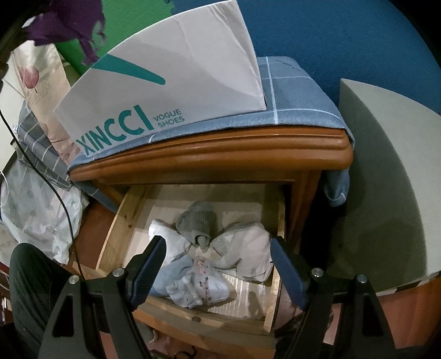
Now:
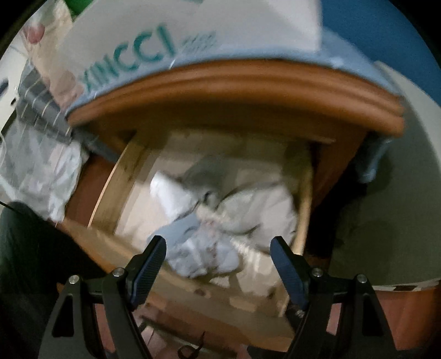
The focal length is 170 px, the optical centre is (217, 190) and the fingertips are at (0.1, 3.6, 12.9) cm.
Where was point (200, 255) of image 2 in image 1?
[194, 289]
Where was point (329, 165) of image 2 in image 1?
[297, 199]
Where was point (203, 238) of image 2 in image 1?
[196, 274]
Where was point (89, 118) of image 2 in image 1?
[89, 178]
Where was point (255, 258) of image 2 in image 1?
[245, 287]
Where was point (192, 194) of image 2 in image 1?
[185, 238]
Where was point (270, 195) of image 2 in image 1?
[247, 233]
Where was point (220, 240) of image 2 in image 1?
[210, 275]
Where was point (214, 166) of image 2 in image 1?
[202, 211]
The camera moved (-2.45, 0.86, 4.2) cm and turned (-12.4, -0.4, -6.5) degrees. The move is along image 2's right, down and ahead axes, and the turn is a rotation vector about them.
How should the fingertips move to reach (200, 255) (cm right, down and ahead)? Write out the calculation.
Match in image 1: (194, 289)
Lens distortion: too large to triangulate
Depth: about 20.8 cm
Right of the camera: about -2.2 cm
Down from the camera: about 8.4 cm
Offset = (right, down, depth) - fingertips = (-2.2, 8.4, 20.8) - (0.1, 3.6, 12.9) = (-2.3, 4.8, 7.9) cm
Between the fingers? no
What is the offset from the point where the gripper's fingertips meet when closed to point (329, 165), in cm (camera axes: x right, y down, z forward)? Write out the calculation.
Match in image 1: (297, 199)
Lens distortion: too large to triangulate
Depth: about 17.7 cm
Right of the camera: about 14.1 cm
Down from the camera: about -3.1 cm
Offset = (right, down, depth) - fingertips = (14.1, -3.1, 17.7) - (0.1, 3.6, 12.9) = (14.0, -6.7, 4.8) cm
Between the fingers? no
